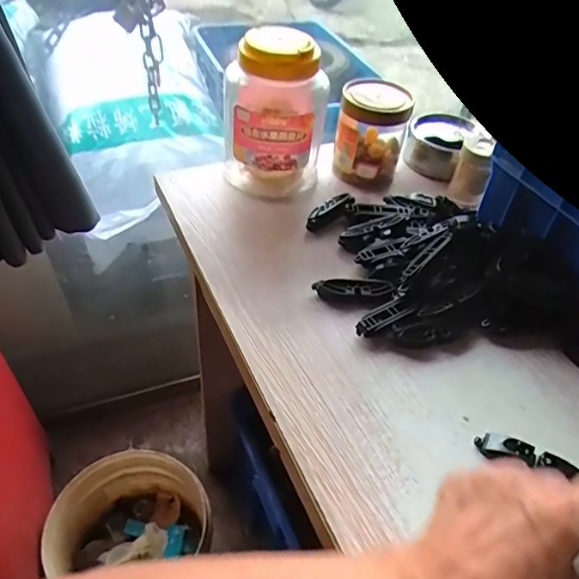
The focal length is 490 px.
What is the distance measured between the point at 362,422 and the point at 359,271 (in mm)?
183

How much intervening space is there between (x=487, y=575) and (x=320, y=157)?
514mm

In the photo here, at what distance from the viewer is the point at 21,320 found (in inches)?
39.40

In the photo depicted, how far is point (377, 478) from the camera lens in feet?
1.21

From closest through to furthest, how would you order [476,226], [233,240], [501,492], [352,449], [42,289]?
[501,492] < [352,449] < [476,226] < [233,240] < [42,289]

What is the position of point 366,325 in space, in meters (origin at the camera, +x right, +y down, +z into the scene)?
(0.070, 0.033, 0.449)

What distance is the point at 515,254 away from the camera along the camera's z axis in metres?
0.47

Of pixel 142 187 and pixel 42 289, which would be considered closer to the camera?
pixel 42 289

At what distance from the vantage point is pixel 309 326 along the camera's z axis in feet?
1.53

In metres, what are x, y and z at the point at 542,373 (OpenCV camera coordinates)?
(0.228, 0.076, 0.445)

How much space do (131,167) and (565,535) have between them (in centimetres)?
102.9

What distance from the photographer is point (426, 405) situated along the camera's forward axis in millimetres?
416

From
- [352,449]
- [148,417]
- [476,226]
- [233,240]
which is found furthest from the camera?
[148,417]

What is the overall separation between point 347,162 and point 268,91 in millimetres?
128

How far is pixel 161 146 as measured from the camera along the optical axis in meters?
1.12

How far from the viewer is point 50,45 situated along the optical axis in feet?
2.99

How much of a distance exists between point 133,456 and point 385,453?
652 millimetres

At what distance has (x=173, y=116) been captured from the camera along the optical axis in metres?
1.13

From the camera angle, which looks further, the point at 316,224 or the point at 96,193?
the point at 96,193

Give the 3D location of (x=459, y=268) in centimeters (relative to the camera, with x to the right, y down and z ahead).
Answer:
(16.4, -2.0, 47.7)

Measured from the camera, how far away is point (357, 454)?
380 mm

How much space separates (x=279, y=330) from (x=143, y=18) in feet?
2.45

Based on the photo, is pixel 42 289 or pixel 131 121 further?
pixel 131 121
